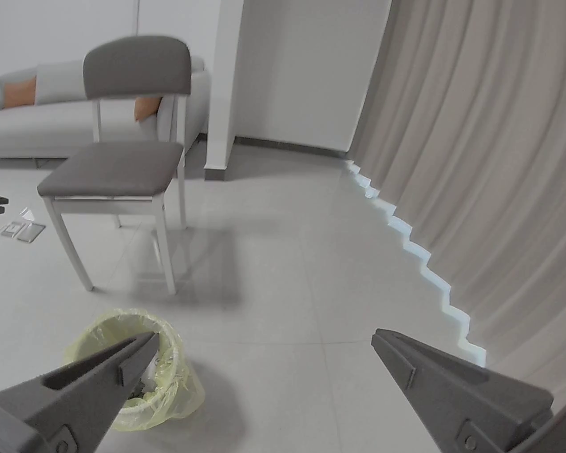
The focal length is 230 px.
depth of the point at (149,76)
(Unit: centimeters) About 59.1 cm.
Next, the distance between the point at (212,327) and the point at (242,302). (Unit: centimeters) About 14.4 cm apart.
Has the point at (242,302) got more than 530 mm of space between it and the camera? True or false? True.
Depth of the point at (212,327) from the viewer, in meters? The depth is 0.692 m.
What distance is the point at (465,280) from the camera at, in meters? Estimated at 0.892 m.
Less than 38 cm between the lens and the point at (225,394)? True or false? False.
